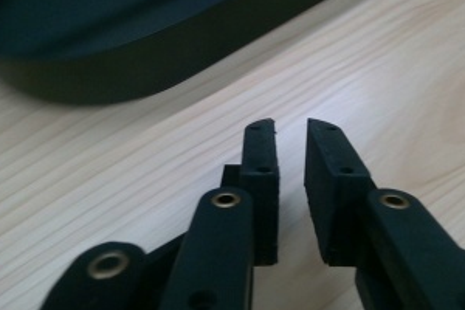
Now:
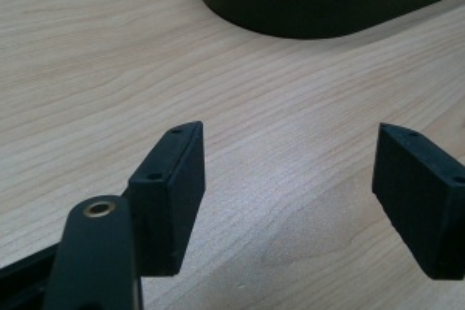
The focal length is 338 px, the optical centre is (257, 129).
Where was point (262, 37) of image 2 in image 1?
[41, 111]
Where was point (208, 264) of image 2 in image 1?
out of view
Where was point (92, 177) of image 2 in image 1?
out of view
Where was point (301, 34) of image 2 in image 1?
[93, 102]
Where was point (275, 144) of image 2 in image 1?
out of view
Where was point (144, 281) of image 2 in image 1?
out of view
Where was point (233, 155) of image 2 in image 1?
out of view
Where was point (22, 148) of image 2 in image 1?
out of view
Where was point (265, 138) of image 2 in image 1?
out of view
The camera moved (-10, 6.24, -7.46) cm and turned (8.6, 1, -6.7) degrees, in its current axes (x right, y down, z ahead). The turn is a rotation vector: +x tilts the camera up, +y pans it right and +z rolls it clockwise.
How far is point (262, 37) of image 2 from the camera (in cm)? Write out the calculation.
In image 1: (41, 111)
Lens distortion: small
Corrected for the turn = (41, 111) rotated by (-8.6, -1, 6.7) degrees = (34, 136)
Disparity in x = 34 - 262 = -228 px
Pixels from centre = 34 - 257 = -223 px
Depth = (focal length · move right - pixels from centre · move ahead) / disparity = (338 · (-10) - (-223) · (-7.46)) / (-228) = (-3380 - 1663.58) / (-228) = -5043.58 / (-228) = 22.1 cm
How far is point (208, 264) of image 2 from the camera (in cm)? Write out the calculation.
In image 1: out of view, so can't triangulate
Depth ≈ 12.6 cm
